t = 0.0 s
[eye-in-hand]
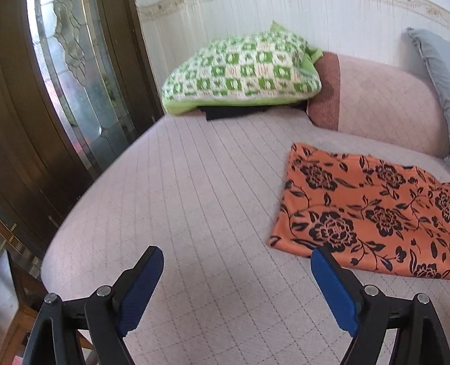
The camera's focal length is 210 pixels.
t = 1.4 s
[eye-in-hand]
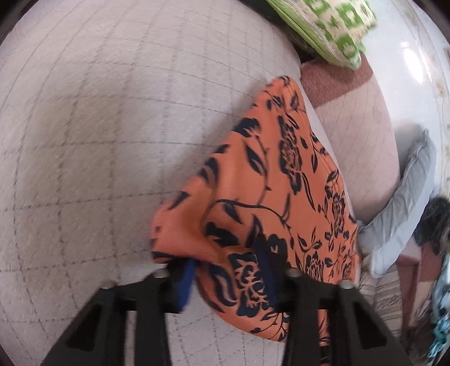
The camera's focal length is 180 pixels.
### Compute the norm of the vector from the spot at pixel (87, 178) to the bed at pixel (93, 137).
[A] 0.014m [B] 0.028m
[B]

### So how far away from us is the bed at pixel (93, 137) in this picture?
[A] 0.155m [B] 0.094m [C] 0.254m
[B]

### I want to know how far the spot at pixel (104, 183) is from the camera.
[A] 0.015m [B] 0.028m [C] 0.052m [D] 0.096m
[D]

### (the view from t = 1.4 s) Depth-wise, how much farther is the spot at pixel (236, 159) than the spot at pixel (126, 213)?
0.022m.

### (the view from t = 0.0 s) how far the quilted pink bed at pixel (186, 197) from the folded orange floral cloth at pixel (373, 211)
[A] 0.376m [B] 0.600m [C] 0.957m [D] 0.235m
[A]

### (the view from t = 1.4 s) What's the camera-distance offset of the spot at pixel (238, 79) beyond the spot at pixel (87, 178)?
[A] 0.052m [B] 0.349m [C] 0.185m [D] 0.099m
[D]

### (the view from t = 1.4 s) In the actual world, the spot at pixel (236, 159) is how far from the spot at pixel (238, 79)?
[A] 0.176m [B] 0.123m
[B]

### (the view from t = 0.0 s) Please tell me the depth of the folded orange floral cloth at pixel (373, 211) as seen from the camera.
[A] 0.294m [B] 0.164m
[A]

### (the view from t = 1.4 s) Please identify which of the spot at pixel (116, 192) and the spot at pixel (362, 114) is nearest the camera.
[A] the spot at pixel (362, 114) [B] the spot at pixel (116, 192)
[B]

